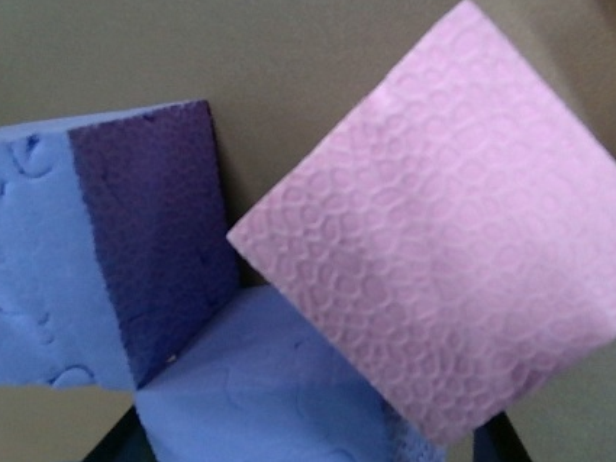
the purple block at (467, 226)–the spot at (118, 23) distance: 12.6 centimetres
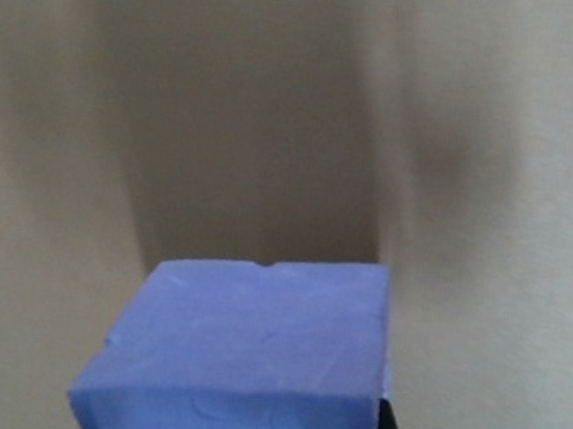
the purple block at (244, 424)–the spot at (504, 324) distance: 8.7 centimetres
